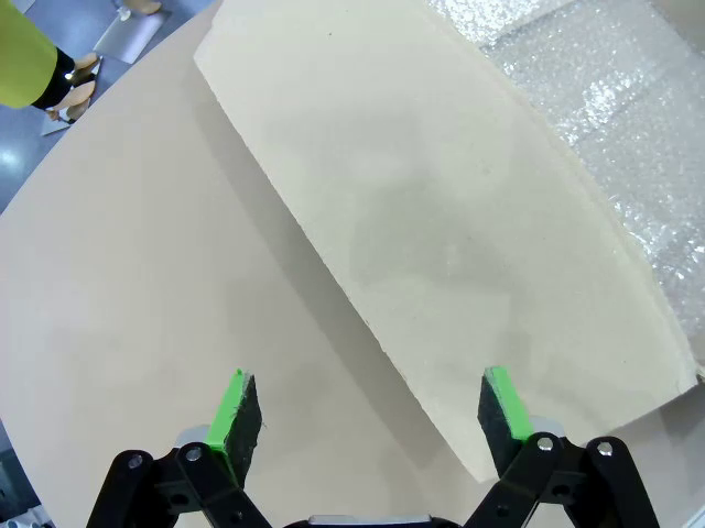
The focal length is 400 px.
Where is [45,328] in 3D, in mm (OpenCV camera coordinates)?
(-277, 52, 284)

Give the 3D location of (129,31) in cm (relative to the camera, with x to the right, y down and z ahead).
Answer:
(-105.1, -112.9, 143.8)

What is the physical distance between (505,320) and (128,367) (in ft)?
0.866

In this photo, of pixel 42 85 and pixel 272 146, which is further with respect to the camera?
pixel 42 85

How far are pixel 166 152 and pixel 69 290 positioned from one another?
14.6cm

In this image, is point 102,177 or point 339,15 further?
point 102,177

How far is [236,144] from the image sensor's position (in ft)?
0.880

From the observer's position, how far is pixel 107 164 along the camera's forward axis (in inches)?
11.27

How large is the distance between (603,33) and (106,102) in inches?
16.83

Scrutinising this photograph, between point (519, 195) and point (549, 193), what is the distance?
12mm

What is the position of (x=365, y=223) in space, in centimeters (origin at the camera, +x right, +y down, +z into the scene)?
(0.6, -2.2, 18.8)

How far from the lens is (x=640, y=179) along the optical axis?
0.218 meters

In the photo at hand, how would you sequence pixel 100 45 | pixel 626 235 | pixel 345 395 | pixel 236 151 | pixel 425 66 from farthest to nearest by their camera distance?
1. pixel 100 45
2. pixel 236 151
3. pixel 345 395
4. pixel 425 66
5. pixel 626 235

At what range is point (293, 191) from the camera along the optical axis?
0.207 metres

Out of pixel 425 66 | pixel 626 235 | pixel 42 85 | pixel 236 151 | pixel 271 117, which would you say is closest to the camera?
pixel 626 235

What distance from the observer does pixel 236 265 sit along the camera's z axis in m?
0.260

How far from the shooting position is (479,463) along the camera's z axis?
180 mm

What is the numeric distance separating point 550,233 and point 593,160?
0.127 meters

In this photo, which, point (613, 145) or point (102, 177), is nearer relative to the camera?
point (613, 145)

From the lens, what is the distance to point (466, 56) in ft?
0.493

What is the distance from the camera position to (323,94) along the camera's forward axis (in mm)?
189

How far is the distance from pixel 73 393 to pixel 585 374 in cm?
36.7

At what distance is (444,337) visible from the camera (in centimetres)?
17.7
